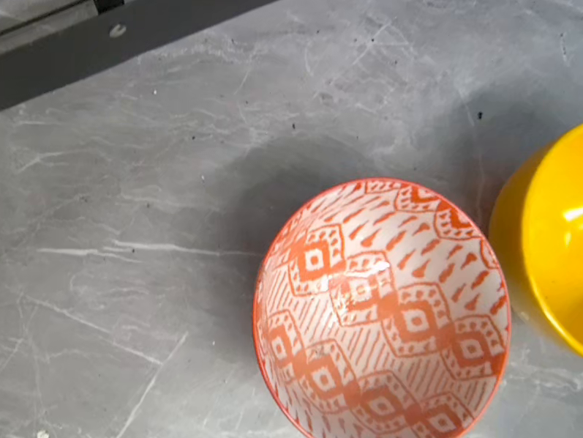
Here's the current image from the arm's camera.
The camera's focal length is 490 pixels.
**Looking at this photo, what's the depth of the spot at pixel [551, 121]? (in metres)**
About 0.332 metres.

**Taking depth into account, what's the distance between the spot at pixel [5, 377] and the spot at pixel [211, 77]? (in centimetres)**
It's about 18.8 centimetres.

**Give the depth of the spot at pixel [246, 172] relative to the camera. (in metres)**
0.275 metres.

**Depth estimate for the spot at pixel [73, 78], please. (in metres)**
Somewhere near 0.229 metres.

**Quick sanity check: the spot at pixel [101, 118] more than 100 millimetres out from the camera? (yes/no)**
Yes

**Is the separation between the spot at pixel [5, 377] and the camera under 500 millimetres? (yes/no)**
Yes

